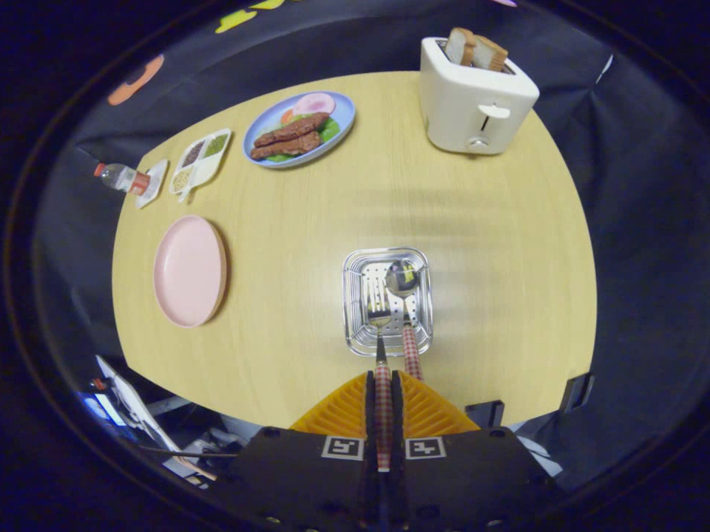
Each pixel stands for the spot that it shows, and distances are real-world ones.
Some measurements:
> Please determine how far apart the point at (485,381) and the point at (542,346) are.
Approximately 0.105 meters.
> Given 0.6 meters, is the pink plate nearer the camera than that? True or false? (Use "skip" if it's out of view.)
true
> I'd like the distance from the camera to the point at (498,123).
About 0.197 meters.
